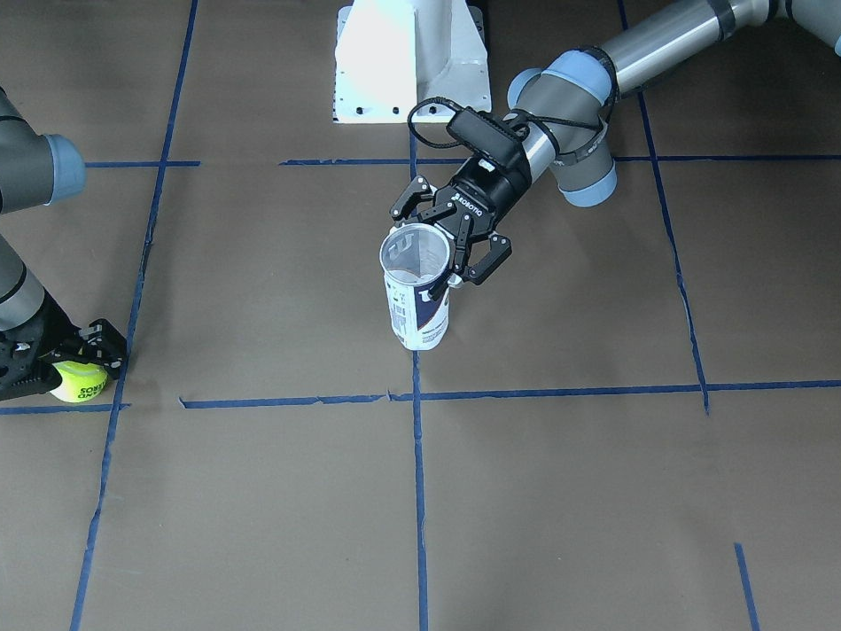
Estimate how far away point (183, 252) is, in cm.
91.1
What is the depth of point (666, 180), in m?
1.01
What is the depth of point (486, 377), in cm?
85.0
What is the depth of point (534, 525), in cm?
77.5
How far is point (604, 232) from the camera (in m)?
0.96
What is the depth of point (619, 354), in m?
0.88
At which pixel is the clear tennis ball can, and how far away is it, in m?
(414, 255), 0.741 m
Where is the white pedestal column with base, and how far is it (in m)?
(393, 57), 1.004 m
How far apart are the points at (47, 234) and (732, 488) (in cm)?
104.1
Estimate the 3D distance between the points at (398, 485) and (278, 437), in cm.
17.1
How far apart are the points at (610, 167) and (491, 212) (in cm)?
20.0
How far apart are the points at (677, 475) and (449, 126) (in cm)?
53.2
